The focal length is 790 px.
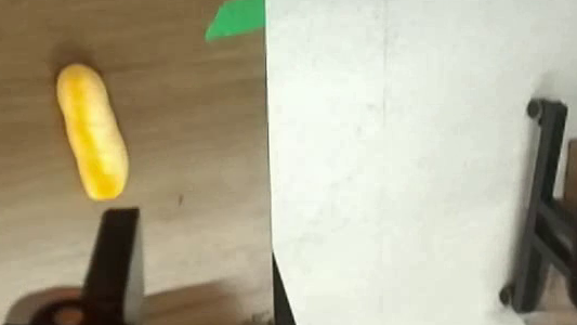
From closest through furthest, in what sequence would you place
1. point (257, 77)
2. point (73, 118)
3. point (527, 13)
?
point (73, 118)
point (257, 77)
point (527, 13)

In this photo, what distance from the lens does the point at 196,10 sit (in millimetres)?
498

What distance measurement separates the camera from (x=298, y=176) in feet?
5.04

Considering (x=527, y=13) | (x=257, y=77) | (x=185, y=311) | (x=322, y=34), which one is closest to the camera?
(x=257, y=77)

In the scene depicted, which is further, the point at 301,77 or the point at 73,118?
the point at 301,77

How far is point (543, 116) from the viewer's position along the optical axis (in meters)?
1.64

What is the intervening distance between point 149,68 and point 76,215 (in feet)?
0.39

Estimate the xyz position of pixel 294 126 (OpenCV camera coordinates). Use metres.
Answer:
(0.010, -0.067, 1.469)

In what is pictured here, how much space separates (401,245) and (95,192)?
1.28 meters

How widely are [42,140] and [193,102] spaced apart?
102mm

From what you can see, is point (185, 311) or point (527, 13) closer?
point (185, 311)

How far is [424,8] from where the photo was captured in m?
1.43

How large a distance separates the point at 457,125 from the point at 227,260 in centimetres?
107.8

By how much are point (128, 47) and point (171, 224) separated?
14.5 cm

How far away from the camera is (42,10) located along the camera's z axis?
46.0 centimetres

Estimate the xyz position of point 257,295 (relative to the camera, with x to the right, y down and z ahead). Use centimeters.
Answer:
(-2.6, 10.7, 64.0)

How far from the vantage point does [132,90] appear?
509 mm

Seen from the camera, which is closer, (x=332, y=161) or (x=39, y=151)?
(x=39, y=151)

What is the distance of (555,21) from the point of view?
1551 mm

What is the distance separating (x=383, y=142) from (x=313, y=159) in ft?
0.48

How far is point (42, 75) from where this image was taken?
0.48 meters

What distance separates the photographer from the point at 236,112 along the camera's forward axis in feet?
1.79

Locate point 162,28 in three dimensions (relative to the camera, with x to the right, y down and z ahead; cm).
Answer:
(-8.0, -8.4, 49.5)
